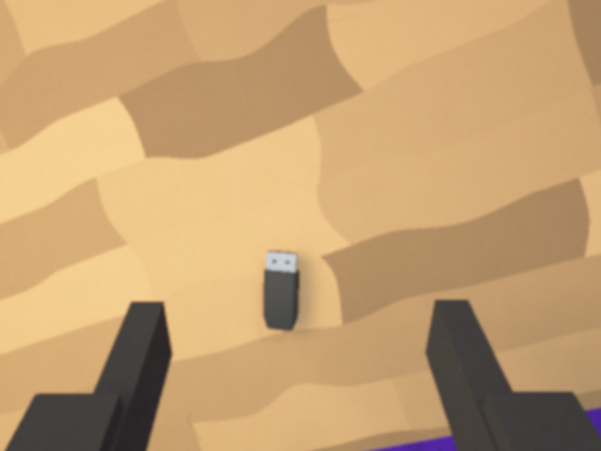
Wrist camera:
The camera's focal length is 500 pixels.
Point x=419, y=108 closer than point x=218, y=317? Yes or no?

yes

what is distance between point x=419, y=108 and the plug at x=281, y=290
Report lengths in millimetres. Number only.

102

Give me the range from the camera to the plug at x=281, y=290. Report lengths in millimetres. Number only.

237

Which is closer to where the photo was taken from, point x=65, y=242 or point x=392, y=174?

point x=392, y=174

what depth is point x=268, y=186 at
Report lengths in millimetres. Number only.

236

Find the distance between point x=108, y=121 and the camera. Report lengths in millimetres. Number only.

243

